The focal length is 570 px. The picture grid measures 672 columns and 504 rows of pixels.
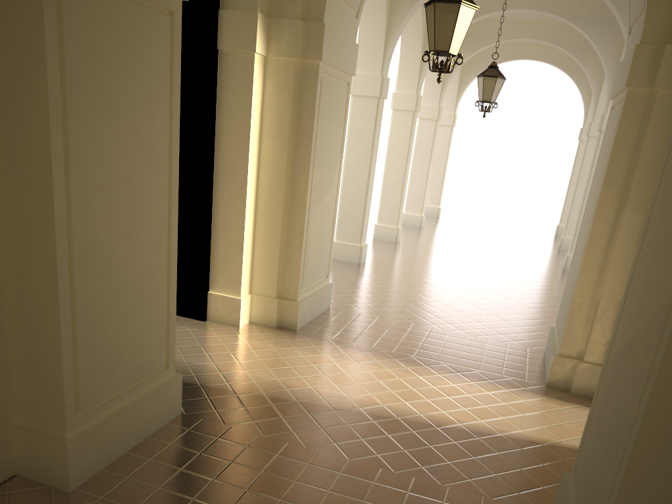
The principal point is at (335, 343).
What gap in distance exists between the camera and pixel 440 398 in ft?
21.9

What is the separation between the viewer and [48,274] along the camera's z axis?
12.6ft

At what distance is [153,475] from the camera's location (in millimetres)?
4638

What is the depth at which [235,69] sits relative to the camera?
7.19 meters

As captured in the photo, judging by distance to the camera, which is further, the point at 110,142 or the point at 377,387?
the point at 377,387

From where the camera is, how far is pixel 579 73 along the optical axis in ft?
67.7

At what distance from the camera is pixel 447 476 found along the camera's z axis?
5.13m

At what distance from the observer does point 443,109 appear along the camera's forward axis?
22378 mm

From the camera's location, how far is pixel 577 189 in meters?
18.3

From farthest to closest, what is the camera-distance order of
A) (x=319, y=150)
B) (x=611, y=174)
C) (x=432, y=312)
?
1. (x=432, y=312)
2. (x=319, y=150)
3. (x=611, y=174)

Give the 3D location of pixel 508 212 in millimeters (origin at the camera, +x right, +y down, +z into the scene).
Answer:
(8879, -6772, 29621)

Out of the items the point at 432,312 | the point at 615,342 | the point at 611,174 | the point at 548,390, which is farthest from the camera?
the point at 432,312

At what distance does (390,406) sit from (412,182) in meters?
15.0

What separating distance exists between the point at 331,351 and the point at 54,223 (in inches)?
177

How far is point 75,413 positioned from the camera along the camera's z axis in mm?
4257

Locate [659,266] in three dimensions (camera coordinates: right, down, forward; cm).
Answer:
(181, -43, 322)

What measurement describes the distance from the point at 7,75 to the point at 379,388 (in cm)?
466

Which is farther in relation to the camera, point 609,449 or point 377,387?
point 377,387

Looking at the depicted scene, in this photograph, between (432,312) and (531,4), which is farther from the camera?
(531,4)

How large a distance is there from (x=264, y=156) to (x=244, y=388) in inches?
130

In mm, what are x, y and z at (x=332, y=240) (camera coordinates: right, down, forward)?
(-58, -1658, 9235)

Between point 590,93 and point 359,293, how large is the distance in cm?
1550

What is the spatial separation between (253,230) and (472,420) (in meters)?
4.01
